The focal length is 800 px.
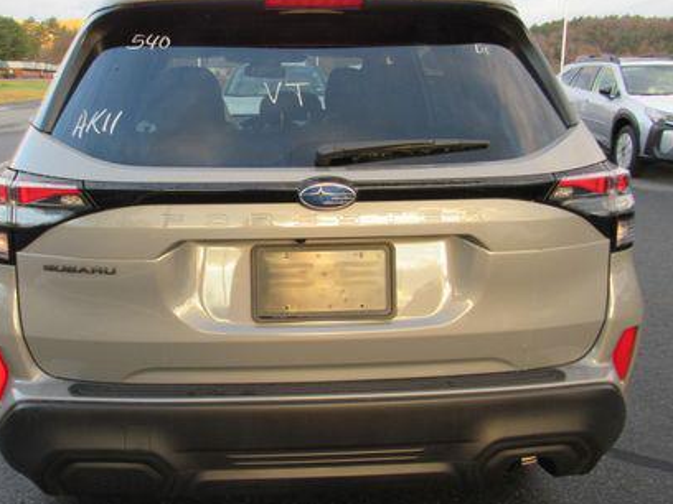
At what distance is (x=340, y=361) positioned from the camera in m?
2.18

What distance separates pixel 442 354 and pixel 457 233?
335mm

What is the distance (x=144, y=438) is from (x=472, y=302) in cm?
95

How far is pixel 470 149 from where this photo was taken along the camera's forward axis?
2.26m

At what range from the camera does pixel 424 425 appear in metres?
2.18

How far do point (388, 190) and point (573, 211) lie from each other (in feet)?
1.78

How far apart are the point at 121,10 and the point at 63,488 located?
4.62ft

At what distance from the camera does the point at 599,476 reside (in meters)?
3.15

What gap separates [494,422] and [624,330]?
1.65 ft

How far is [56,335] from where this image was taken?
6.98ft

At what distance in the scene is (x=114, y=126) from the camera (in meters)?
2.21

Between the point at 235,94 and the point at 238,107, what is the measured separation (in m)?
0.06

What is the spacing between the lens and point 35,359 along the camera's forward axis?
2.16 metres

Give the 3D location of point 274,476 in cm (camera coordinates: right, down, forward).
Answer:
(-17, 62, 221)

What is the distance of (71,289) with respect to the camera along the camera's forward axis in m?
2.12

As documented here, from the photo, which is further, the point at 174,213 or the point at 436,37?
the point at 436,37

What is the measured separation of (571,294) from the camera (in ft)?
7.56

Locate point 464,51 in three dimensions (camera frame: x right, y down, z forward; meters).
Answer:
(0.39, -0.61, 2.47)

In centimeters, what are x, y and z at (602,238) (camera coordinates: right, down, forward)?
(75, -4, 234)
